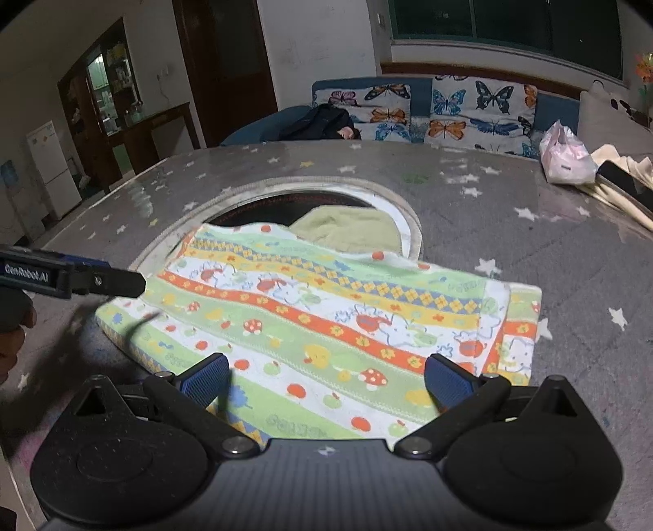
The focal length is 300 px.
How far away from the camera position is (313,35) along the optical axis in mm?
1517

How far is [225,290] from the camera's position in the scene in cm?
22.0

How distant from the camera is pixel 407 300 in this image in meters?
0.190

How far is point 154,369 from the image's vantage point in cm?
17.0

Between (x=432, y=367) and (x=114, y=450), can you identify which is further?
(x=432, y=367)

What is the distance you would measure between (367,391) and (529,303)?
0.385 ft

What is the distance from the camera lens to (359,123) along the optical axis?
1.542 meters

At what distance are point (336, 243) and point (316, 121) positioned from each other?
135.2 centimetres

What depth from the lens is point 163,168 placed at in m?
0.644

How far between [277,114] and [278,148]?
1248 millimetres

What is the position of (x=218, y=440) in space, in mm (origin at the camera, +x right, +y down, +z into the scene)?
(-24, 35, 58)

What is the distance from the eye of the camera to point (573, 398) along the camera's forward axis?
60mm

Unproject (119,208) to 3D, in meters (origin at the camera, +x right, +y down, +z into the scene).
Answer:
(-0.409, -0.146, 0.484)

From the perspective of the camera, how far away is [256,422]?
13.3 cm

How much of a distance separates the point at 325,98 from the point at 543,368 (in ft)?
6.276

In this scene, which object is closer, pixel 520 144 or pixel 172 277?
pixel 172 277

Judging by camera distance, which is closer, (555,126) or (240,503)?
(240,503)

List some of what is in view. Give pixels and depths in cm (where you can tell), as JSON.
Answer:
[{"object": "dark phone", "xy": [625, 186]}, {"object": "pink plastic bag", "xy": [565, 157], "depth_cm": 29.3}]
